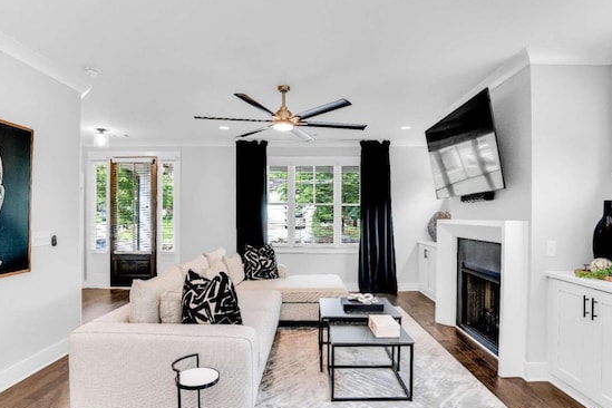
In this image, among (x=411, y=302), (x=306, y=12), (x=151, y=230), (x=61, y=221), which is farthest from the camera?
(x=151, y=230)

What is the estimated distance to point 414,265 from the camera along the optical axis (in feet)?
21.6

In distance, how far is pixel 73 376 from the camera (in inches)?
89.3

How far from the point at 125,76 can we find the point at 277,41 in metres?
1.61

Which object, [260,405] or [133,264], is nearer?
[260,405]

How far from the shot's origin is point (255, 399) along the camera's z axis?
8.05 ft

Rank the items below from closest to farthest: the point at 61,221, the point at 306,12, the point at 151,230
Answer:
1. the point at 306,12
2. the point at 61,221
3. the point at 151,230

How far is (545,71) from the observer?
2998 mm

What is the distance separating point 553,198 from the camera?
2.98 meters

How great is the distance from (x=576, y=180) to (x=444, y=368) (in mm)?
1847

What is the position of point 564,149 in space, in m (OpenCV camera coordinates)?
(2.01, -0.42, 2.98)

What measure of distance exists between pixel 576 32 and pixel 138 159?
6.30m

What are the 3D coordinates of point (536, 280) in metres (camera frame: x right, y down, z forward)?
(1.82, 0.60, 3.01)

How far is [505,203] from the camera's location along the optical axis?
3.37 metres

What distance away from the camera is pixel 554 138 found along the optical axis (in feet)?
9.77

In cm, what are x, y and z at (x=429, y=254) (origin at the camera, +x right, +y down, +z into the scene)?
(194, 79, 602)

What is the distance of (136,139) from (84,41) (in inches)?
153

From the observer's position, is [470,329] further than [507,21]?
Yes

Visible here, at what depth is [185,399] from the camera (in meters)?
2.22

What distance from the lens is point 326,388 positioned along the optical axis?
285 centimetres

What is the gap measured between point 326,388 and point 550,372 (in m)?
1.75

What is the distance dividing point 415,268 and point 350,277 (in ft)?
3.66

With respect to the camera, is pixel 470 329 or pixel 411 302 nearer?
pixel 470 329
